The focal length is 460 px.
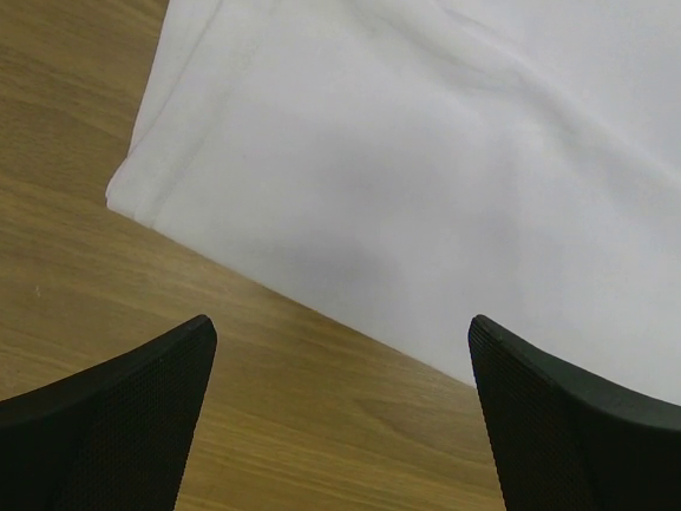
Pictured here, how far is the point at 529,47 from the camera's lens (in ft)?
0.60

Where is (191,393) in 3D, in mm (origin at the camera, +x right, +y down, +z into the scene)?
(-42, 39, 131)

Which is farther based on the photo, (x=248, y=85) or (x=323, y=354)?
(x=323, y=354)

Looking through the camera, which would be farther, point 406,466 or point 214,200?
point 406,466

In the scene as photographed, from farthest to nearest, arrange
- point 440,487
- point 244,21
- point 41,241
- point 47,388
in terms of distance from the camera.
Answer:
point 440,487, point 41,241, point 244,21, point 47,388

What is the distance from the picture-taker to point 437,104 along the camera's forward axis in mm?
189

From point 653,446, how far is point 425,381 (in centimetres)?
16.7

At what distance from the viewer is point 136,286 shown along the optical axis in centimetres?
21.3

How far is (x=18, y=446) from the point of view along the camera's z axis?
0.07m

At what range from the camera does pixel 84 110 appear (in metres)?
0.20

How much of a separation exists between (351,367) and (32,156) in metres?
0.17

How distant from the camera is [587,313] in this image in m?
0.21

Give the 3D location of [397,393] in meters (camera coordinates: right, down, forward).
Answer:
(0.027, 0.066, 0.220)

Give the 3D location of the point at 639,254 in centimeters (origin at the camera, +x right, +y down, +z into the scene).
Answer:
(13.3, -0.1, 20.0)

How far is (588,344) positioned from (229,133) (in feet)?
0.61

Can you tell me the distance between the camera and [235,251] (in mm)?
207

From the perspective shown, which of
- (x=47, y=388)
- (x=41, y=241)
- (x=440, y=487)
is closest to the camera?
(x=47, y=388)

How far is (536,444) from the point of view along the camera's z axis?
92 millimetres

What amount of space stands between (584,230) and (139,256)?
0.20 metres

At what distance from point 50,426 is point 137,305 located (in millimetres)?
150

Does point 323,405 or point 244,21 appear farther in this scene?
point 323,405

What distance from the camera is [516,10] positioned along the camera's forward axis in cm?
18.0

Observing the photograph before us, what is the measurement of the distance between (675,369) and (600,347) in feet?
0.13
